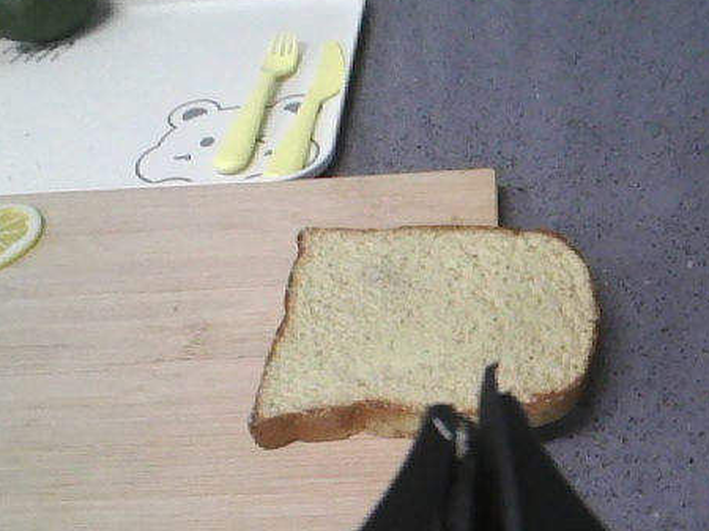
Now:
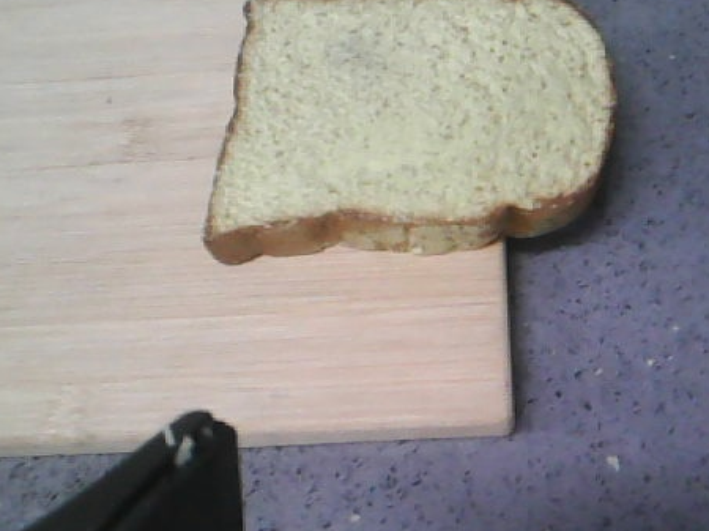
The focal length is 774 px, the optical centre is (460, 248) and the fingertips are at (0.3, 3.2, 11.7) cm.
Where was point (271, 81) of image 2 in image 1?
[316, 294]
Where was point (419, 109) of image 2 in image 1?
[436, 318]
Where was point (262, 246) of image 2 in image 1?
[298, 432]
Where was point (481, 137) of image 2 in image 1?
[487, 342]
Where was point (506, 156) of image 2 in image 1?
[508, 358]
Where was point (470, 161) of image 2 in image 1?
[477, 361]
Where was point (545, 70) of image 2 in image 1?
[541, 289]
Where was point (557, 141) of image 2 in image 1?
[550, 347]
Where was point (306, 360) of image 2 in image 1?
out of view
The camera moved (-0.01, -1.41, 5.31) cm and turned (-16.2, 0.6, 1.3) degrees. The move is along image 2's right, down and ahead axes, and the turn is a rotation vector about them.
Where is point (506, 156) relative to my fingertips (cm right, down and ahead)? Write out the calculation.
In image 1: (508, 358)
Lens distortion: small
Corrected for the turn = (508, 358) rotated by (16.2, -0.6, -1.3) degrees = (500, 137)
Shift in y = 137 - 156 = -19 px
Pixels from centre = 137 - 248 = -111 px
Depth = (focal length · move down - pixels from centre · move ahead) / shift = (774 · (-1.41) - (-111) · 5.31) / (-19) = (-1091.34 - (-589.41)) / (-19) = -501.93 / (-19) = 26.4 cm
Right of the camera = (x - centre x) · depth / focal length = (506 - 460) · 26.4 / 774 = 1.6 cm
Down from the camera = (y - centre y) · depth / focal length = (156 - 248) · 26.4 / 774 = -3.1 cm
From the fingertips = (right, down, depth) - fingertips = (1.6, -3.1, 26.4) - (0.3, 3.2, 11.7) = (1.3, -6.3, 14.7) cm
Between the fingers? no
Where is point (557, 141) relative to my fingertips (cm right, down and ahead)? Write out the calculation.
In image 1: (550, 347)
Lens distortion: small
Corrected for the turn = (550, 347) rotated by (16.2, -0.6, -1.3) degrees = (542, 125)
Shift in y = 125 - 141 = -16 px
Pixels from centre = 125 - 248 = -123 px
Depth = (focal length · move down - pixels from centre · move ahead) / shift = (774 · (-1.41) - (-123) · 5.31) / (-16) = (-1091.34 - (-653.13)) / (-16) = -438.21 / (-16) = 27.4 cm
Right of the camera = (x - centre x) · depth / focal length = (557 - 460) · 27.4 / 774 = 3.4 cm
Down from the camera = (y - centre y) · depth / focal length = (141 - 248) · 27.4 / 774 = -3.8 cm
From the fingertips = (right, down, depth) - fingertips = (3.4, -3.8, 27.4) - (0.3, 3.2, 11.7) = (3.1, -7.0, 15.7) cm
Between the fingers? no
